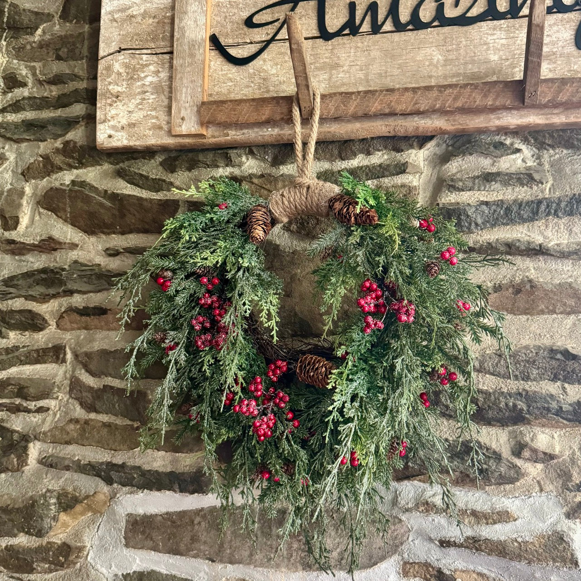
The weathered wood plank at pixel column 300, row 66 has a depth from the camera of 1.13 metres.
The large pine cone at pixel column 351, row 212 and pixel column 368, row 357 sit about 0.21 metres from each other.
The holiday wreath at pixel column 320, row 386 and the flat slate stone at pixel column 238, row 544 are 0.34 metres apart.
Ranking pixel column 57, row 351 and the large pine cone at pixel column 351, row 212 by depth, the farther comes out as pixel column 57, row 351.
